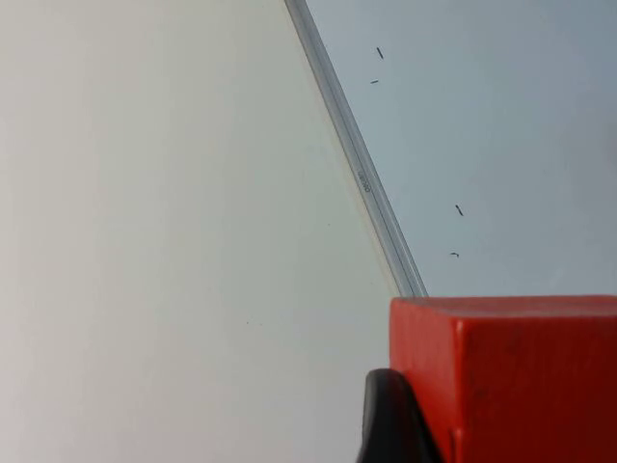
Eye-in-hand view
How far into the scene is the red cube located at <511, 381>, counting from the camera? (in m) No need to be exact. 0.09
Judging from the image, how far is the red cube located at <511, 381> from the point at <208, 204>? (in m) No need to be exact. 0.40
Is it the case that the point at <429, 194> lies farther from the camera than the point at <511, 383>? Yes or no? Yes.
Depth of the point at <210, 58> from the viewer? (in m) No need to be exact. 0.56
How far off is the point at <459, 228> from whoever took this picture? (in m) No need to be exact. 0.47
